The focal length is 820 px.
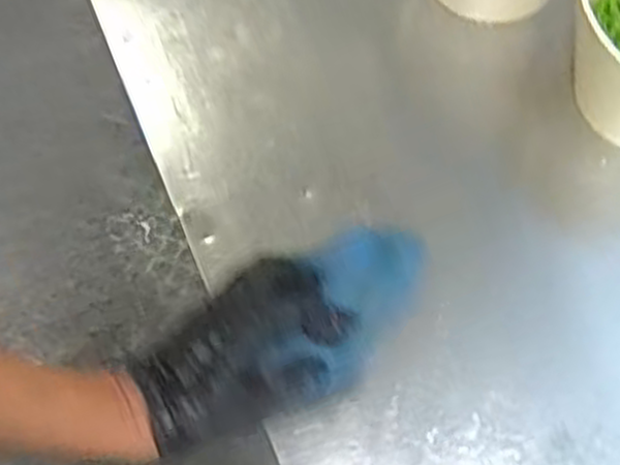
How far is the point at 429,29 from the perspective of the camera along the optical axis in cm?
59.4

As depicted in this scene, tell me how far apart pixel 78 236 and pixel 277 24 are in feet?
3.024

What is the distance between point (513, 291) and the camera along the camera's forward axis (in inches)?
20.78

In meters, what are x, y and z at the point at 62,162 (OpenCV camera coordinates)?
(-0.422, -0.114, 1.502)

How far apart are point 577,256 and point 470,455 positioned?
0.496 feet

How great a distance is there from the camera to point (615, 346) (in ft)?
1.660

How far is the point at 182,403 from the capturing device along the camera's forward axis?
0.457 m

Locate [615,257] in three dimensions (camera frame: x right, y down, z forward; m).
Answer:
(0.203, 0.016, 0.527)

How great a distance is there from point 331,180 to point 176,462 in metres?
0.842

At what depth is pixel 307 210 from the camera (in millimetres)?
554

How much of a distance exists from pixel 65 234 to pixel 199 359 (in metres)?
1.049

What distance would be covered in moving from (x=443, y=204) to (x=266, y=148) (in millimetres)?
126

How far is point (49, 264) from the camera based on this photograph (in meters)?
1.438

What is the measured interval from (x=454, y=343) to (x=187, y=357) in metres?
0.170

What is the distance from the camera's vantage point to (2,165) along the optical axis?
1.530 m

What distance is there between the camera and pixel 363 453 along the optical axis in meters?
0.492

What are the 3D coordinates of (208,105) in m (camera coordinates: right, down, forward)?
(-0.068, -0.085, 0.590)

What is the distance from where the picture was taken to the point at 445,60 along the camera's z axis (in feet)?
1.918
